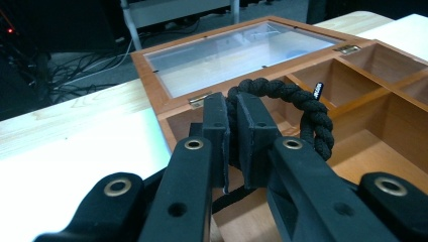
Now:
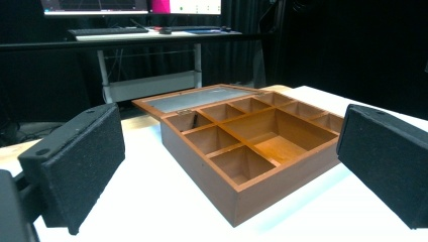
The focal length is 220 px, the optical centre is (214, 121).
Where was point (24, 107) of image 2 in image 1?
[47, 36]
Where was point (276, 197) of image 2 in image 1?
out of view
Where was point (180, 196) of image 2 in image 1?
out of view
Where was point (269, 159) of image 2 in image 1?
out of view
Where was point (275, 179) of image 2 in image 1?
out of view
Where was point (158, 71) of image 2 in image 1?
out of view
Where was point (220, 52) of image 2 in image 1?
out of view
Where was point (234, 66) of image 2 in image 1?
out of view
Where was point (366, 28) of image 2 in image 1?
out of view
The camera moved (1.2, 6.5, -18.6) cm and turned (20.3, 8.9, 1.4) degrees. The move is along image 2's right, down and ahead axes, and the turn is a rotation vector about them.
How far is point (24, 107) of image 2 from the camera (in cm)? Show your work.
In image 1: (47, 36)
Lens distortion: small
Without the rotation = (47, 36) rotated by (-20.3, -8.9, -1.4) degrees = (0, 117)
Shift in x = 0 - 24 = -24 px
Pixels from centre = 0 - 214 = -214 px
Depth = (focal length · move right - pixels from centre · move ahead) / shift = (220 · 1.2 - (-214) · (-18.6)) / (-24) = (264 - 3980.4) / (-24) = -3716.4 / (-24) = 154.8 cm
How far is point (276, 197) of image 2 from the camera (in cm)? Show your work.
In image 1: out of view, so can't triangulate
Estimated depth ≈ 25.5 cm
